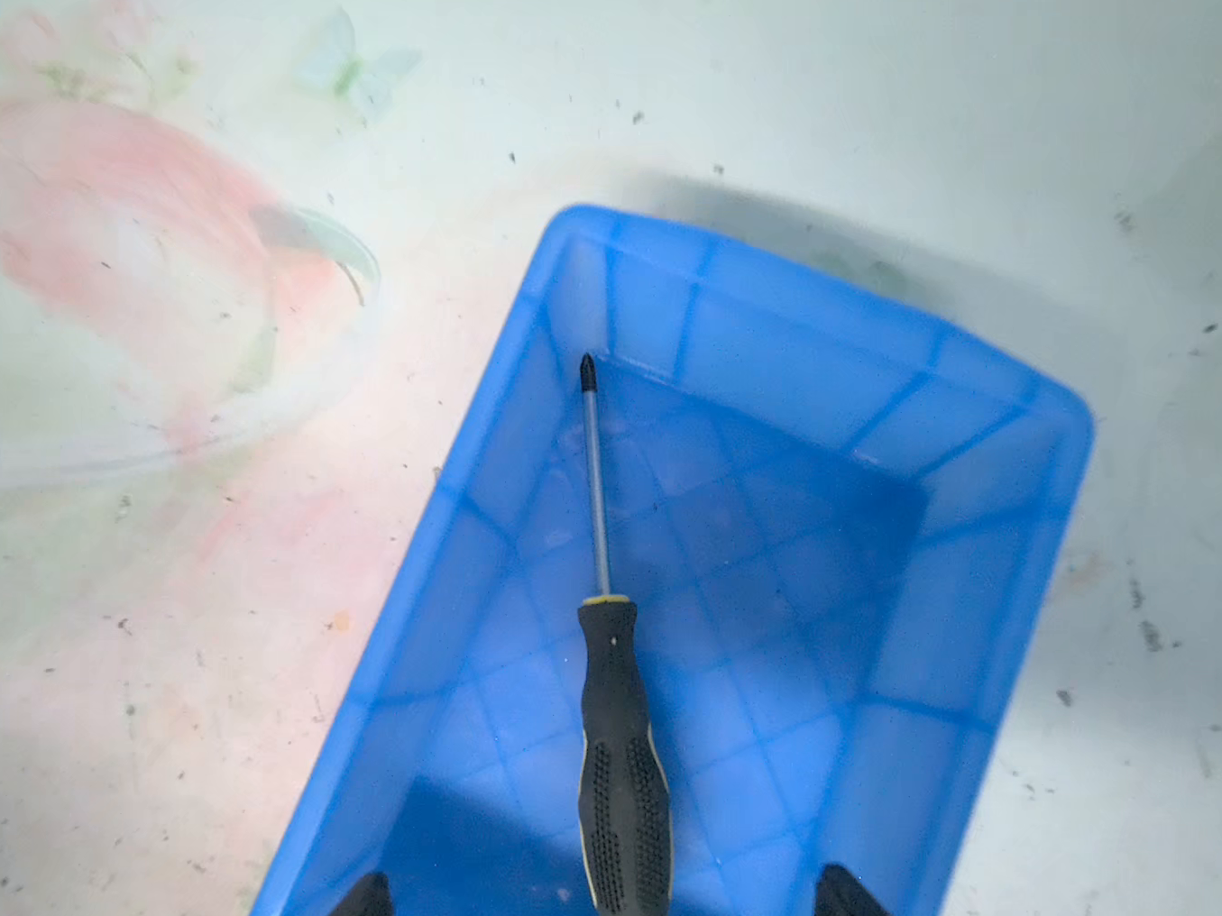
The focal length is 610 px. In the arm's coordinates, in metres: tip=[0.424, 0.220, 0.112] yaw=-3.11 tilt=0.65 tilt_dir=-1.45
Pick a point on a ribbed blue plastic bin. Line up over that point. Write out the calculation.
Ribbed blue plastic bin: pixel (841, 462)
Spot straight below the gripper: (595, 788)
Error right in the image ≈ 0.078 m
Error up in the image ≈ 0.089 m
Image right, in the arm's axes = (cos(yaw), sin(yaw)) = (cos(-3.11), sin(-3.11)) = (-1.000, -0.032)
Image up, in the arm's axes = (-sin(yaw), cos(yaw)) = (0.032, -1.000)
Move = error right × image right + error up × image up = 0.078 × (-1.000, -0.032) + 0.089 × (0.032, -1.000) = (-0.075, -0.091) m
Goal = tip + move = (0.424, 0.220) + (-0.075, -0.091) = (0.349, 0.129) m
Length of the move = √((-0.075)² + (-0.091)²) = 0.118 m
Lined up already (within 0.02 m)? 0.118 ≥ 0.02, so no
